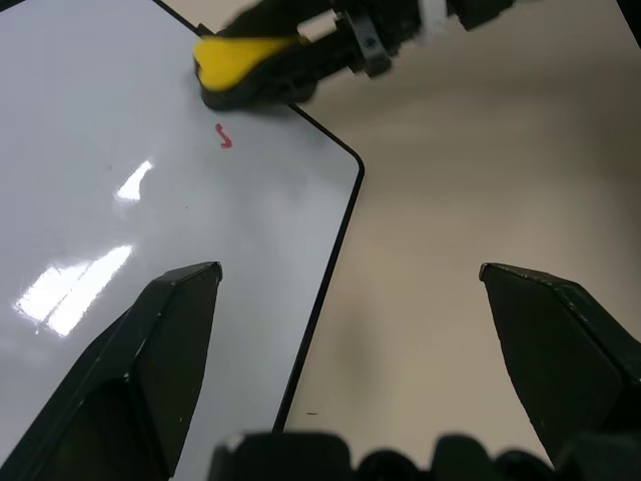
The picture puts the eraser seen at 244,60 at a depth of 0.20 m.
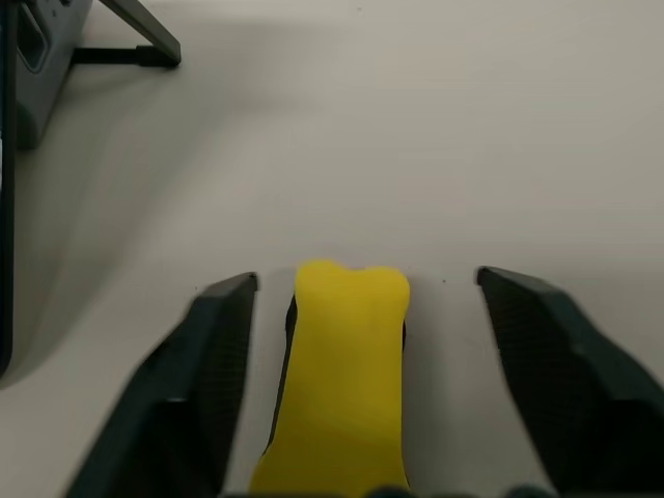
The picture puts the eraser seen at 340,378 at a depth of 0.11 m.
